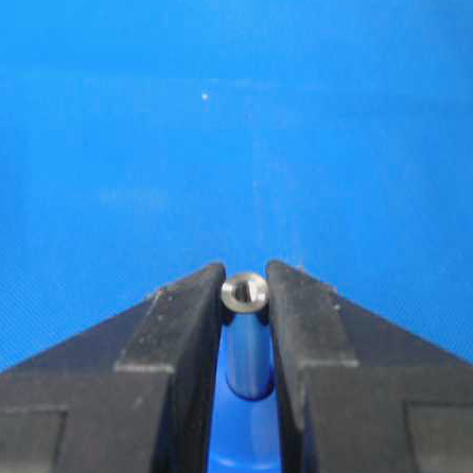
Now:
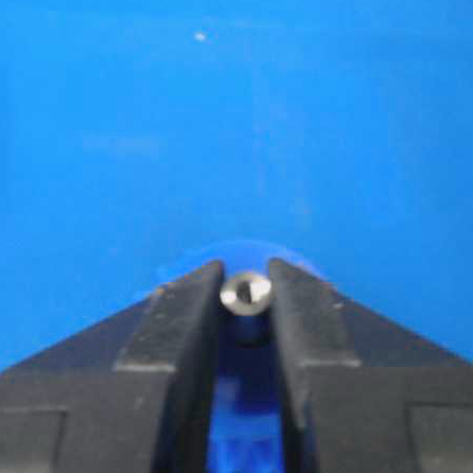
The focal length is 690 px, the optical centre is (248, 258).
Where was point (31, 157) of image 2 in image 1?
[47, 225]
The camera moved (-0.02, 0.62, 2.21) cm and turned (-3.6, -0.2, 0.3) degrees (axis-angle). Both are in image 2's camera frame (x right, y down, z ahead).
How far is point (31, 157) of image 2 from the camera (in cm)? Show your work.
In image 1: (47, 225)
Lens distortion: small
With the camera's turn undone = (47, 225) rotated by (3.6, 0.2, -0.3) degrees = (48, 182)
Parallax in y = 182 - 157 = 25 px
Pixels from centre = 182 - 258 = -76 px
Depth = (focal length × move down - pixels from centre × move ahead) / parallax = (690 × 0.62 - (-76) × 2.21) / 25 = (427.8 - (-167.96)) / 25 = 595.76 / 25 = 23.8 cm
